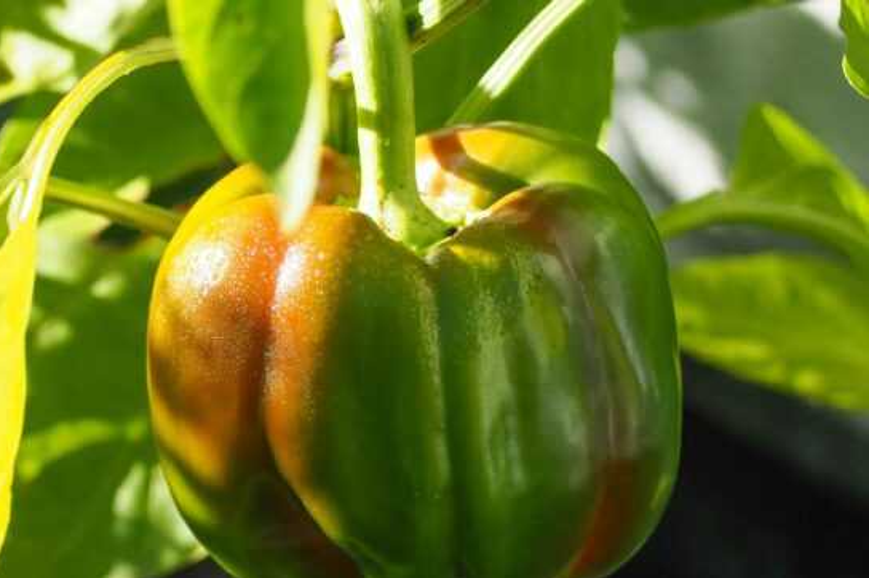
**please estimate depth for the spot at (242, 553)
I need it in inches.**
18 inches

**Along the viewing direction, how far away is the bell pepper at (420, 379), in inches?**
17 inches

**How far does the bell pepper at (420, 379) sit from the green leaf at (85, 439), in inches?**
6 inches

**Give the depth of the green leaf at (85, 439) relative to the camera. I need it in inches.**
23 inches

